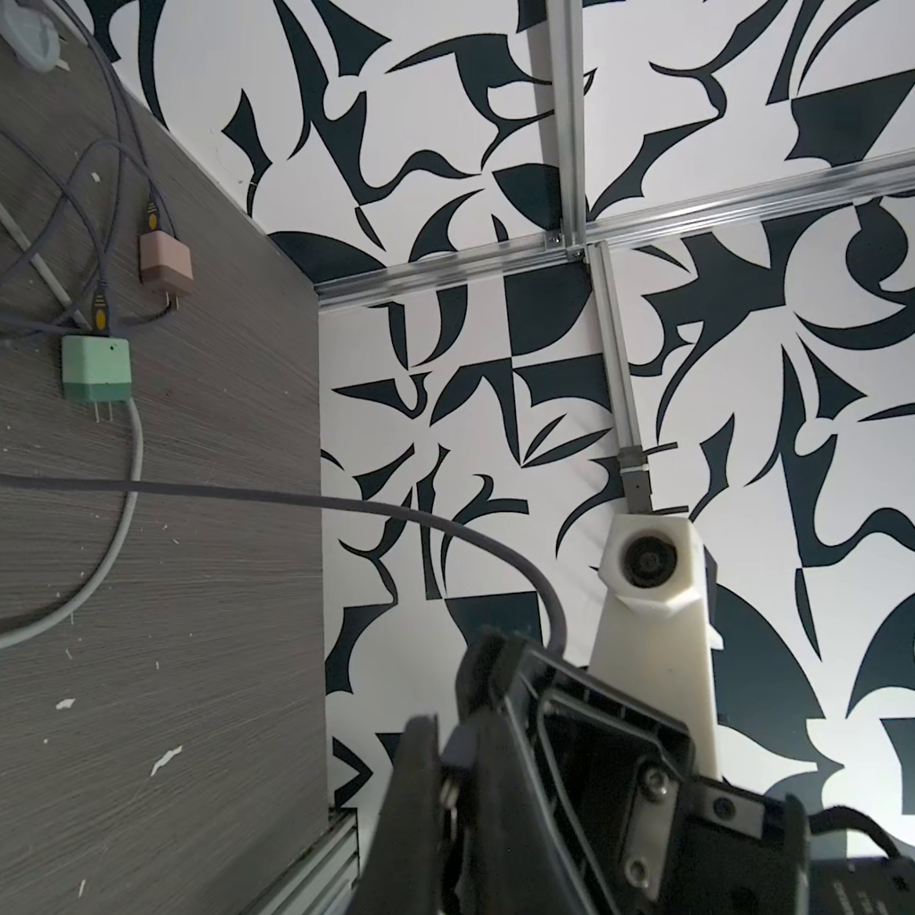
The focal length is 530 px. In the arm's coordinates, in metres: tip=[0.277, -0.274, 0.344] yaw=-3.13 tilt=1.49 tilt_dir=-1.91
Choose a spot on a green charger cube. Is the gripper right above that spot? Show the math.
Green charger cube: pixel (95, 371)
Where the gripper would land: left of the picture
Offset right in the picture: about 0.073 m
Offset up in the picture: about 0.276 m
Picture right, in the arm's axes = (cos(yaw), sin(yaw)) = (cos(-3.13), sin(-3.13)) = (-1.000, -0.012)
Picture up, in the arm's axes = (-sin(yaw), cos(yaw)) = (0.012, -1.000)
Move = offset right * picture right + offset up * picture up = 0.073 * (-1.000, -0.012) + 0.276 * (0.012, -1.000) = (-0.070, -0.277) m
New position = tip + move = (0.277, -0.274) + (-0.070, -0.277) = (0.207, -0.551) m
Length of the move = sqrt((-0.070)^2 + (-0.277)^2) = 0.286 m
Lined up (within 0.02 m)? 0.286 >= 0.02, so no
